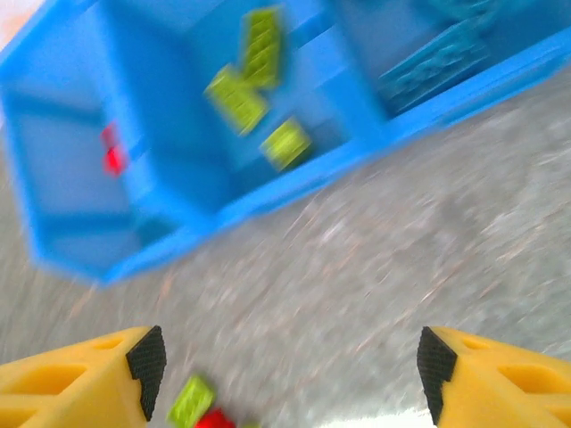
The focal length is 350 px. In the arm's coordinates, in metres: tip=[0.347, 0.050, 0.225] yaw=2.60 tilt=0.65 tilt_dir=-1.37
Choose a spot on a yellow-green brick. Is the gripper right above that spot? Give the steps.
Yellow-green brick: at (228, 91)
Where the gripper would land: (408, 256)
Gap right in the picture ≈ -0.161 m
Gap up in the picture ≈ 0.152 m
Picture right, in the arm's axes = (cos(yaw), sin(yaw)) = (cos(2.60), sin(2.60)) = (-0.857, 0.516)
Picture up, in the arm's axes = (-sin(yaw), cos(yaw)) = (-0.516, -0.857)
Move = gap right × picture right + gap up × picture up = -0.161 × (-0.857, 0.516) + 0.152 × (-0.516, -0.857) = (0.060, -0.213) m
Goal = tip + move = (0.347, 0.050) + (0.060, -0.213) = (0.407, -0.163) m
Distance to move = √(0.060² + (-0.213)²) = 0.221 m
Lined up (within 0.02 m)? 0.221 ≥ 0.02, so no
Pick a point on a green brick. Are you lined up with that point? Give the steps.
Green brick: at (197, 397)
Where the gripper would land: (408, 256)
Gap right in the picture ≈ -0.208 m
Gap up in the picture ≈ -0.158 m
Picture right, in the arm's axes = (cos(yaw), sin(yaw)) = (cos(2.60), sin(2.60)) = (-0.857, 0.516)
Picture up, in the arm's axes = (-sin(yaw), cos(yaw)) = (-0.516, -0.857)
Move = gap right × picture right + gap up × picture up = -0.208 × (-0.857, 0.516) + (-0.158) × (-0.516, -0.857) = (0.260, 0.028) m
Goal = tip + move = (0.347, 0.050) + (0.260, 0.028) = (0.607, 0.078) m
Distance to move = √(0.260² + 0.028²) = 0.262 m
Lined up (within 0.02 m)? 0.262 ≥ 0.02, so no
